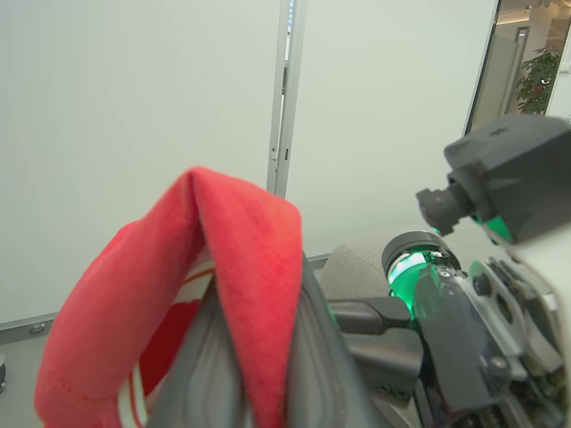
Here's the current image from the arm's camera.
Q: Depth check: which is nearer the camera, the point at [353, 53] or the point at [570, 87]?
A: point at [353, 53]
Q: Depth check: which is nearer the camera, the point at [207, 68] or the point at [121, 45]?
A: point at [121, 45]
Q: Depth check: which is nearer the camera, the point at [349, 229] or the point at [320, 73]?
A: point at [320, 73]
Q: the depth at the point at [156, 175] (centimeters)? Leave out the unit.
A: 72.8
